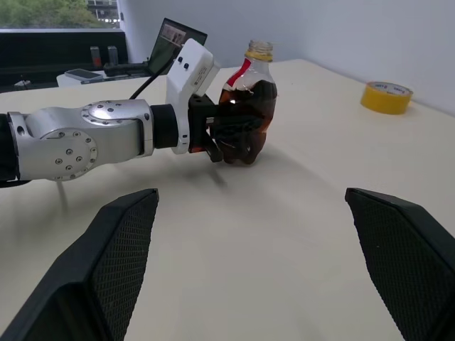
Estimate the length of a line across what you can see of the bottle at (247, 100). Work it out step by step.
Actual size ≈ 14.7 cm
Endpoints: (234, 161), (260, 41)
Size in the image = √((260 - 234)² + (161 - 41)²) = 123 px
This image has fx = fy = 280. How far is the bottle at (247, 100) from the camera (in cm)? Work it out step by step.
Distance = focal length · actual size / size in the image = 280 · 14.7 / 123 = 33.5 cm
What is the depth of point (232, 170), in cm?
36.5
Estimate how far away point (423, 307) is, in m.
0.064
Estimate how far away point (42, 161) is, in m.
0.240
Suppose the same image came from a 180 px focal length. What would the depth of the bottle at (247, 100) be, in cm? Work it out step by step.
Distance = focal length · actual size / size in the image = 180 · 14.7 / 123 = 21.5 cm
